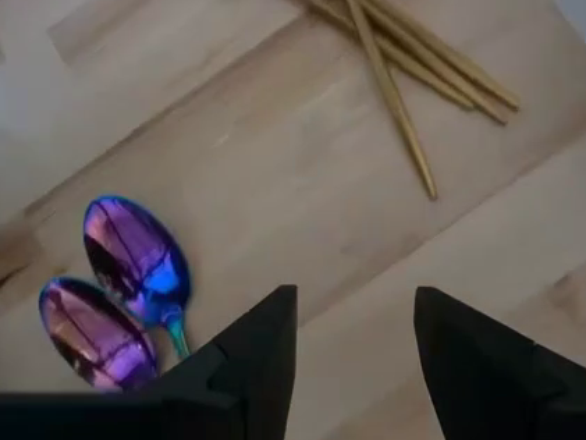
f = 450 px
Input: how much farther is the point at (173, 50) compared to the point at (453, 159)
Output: 1.7 inches
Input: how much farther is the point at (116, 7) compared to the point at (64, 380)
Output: 1.6 inches
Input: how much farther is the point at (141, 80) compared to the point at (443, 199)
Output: 1.8 inches
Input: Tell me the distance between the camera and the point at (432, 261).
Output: 8.1 inches
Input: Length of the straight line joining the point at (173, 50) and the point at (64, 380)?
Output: 7.2 inches
